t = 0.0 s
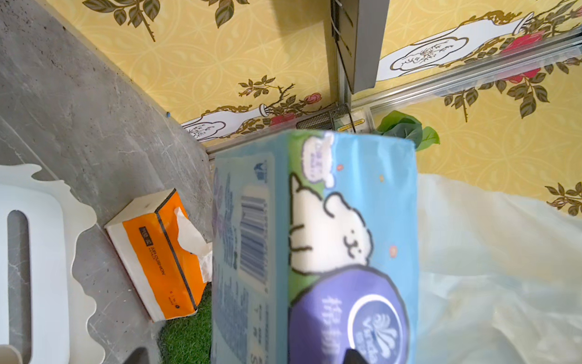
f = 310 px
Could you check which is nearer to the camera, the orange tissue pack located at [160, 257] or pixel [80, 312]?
pixel [80, 312]
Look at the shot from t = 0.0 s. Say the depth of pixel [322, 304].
9.6 centimetres
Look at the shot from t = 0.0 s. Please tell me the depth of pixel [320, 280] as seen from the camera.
9.7 centimetres
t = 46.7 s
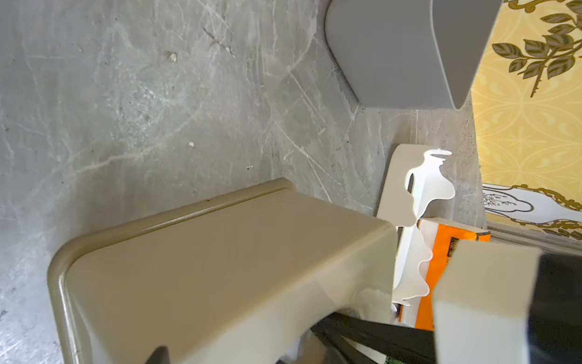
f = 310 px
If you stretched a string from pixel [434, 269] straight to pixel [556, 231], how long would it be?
55.6 centimetres
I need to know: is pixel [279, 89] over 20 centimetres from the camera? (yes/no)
yes
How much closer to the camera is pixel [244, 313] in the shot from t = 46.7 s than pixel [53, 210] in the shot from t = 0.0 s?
18.0 centimetres
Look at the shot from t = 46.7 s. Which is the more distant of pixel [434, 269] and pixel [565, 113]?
pixel [565, 113]
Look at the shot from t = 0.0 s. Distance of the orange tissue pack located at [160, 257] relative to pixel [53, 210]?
13.9 centimetres
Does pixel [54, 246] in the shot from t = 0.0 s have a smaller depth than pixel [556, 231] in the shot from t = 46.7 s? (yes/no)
yes
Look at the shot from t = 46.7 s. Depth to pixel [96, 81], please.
14.8 centimetres
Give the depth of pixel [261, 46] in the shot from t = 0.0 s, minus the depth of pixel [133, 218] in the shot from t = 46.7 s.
43.7 centimetres
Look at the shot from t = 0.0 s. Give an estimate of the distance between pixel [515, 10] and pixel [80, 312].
92.0 centimetres
